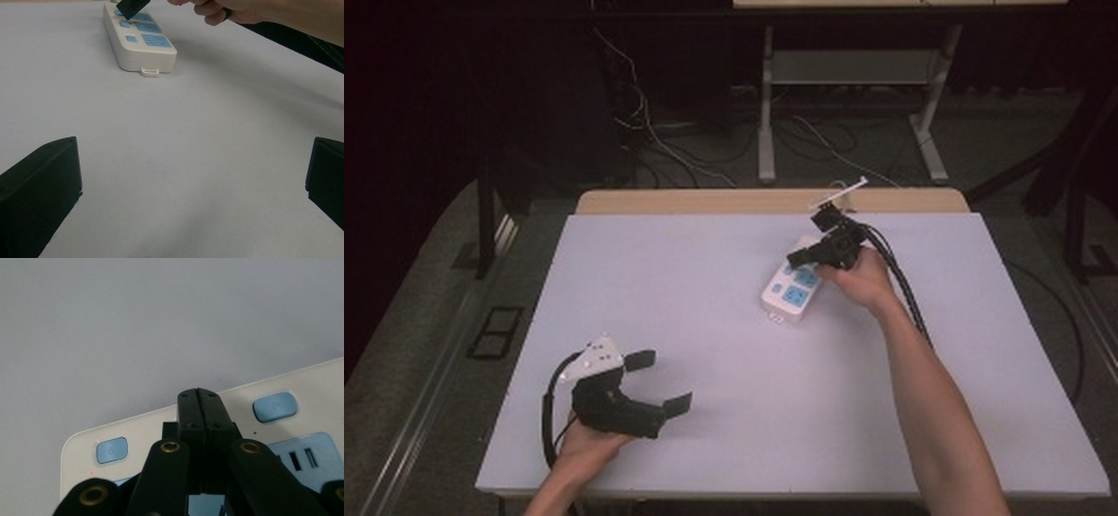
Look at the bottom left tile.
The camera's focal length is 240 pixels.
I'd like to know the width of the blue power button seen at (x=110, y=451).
1.2 centimeters
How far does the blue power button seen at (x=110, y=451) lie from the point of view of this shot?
12.6 centimeters
